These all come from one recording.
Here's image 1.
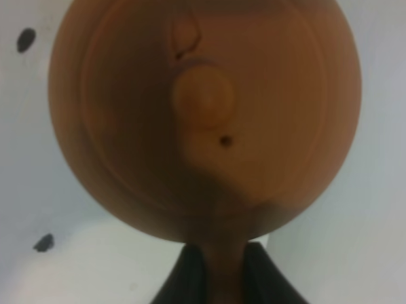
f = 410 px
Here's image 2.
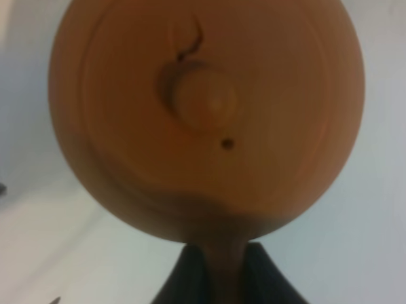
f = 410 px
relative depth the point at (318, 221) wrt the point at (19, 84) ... 224 millimeters.
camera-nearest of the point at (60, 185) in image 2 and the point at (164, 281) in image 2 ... The point at (60, 185) in image 2.
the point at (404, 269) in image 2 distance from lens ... 430 millimeters.
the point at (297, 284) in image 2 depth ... 405 millimeters.
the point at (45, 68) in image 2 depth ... 173 millimeters.
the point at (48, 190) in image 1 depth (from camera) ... 177 millimeters.
